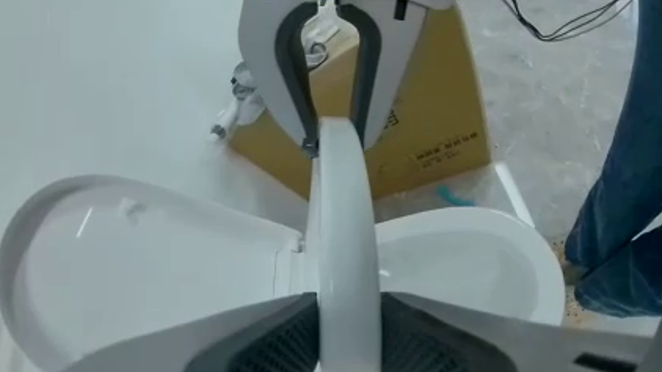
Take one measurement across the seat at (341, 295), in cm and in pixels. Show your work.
True span: about 2.4 cm
Opposite edges: (316, 296), (378, 295)
Span in the image = sqrt((378 - 316)^2 + (296 - 295)^2) = 62 px
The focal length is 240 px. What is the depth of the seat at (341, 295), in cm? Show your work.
Depth = focal length * true span / span in the image = 240 * 2.4 / 62 = 9.3 cm
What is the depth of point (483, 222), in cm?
37.7
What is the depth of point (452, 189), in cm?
86.0
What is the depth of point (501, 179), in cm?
77.3
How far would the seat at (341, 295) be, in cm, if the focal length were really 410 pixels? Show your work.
Depth = focal length * true span / span in the image = 410 * 2.4 / 62 = 15.9 cm
